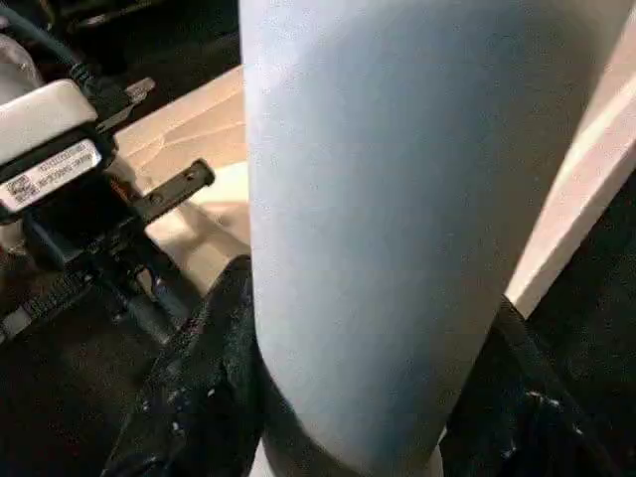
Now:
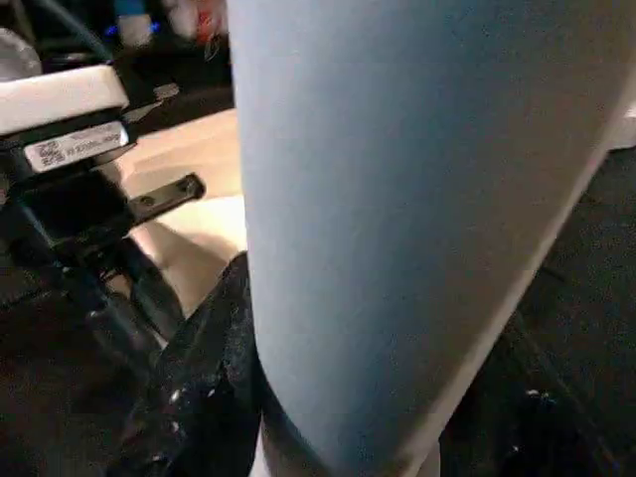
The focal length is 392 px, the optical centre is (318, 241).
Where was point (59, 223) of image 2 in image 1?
[72, 244]
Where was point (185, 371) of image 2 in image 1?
on the gripper
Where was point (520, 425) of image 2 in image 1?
on the gripper
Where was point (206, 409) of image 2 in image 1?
on the gripper
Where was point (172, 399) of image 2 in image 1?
on the gripper
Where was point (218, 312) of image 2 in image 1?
on the gripper
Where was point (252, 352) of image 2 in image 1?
on the gripper
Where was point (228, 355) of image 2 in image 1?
on the gripper
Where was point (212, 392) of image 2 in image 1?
on the gripper
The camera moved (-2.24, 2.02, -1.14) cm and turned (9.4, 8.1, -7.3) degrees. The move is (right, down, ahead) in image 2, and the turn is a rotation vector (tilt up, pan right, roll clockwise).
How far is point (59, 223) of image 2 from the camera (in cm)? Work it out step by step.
In image 1: (72, 244)
Lens distortion: small
Without the rotation = (72, 244) rotated by (-9.4, -8.1, 7.3) degrees = (-18, 274)
Parallax in x = -18 - 59 = -77 px
Pixels from centre = -18 - 318 = -336 px
Depth = (focal length * move right - pixels from centre * move ahead) / parallax = (392 * (-2.24) - (-336) * (-1.14)) / (-77) = (-878.08 - 383.04) / (-77) = -1261.12 / (-77) = 16.4 cm
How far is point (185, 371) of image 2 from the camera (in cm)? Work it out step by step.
In image 1: it moves with the camera, so can't triangulate
Estimated depth: about 6.3 cm
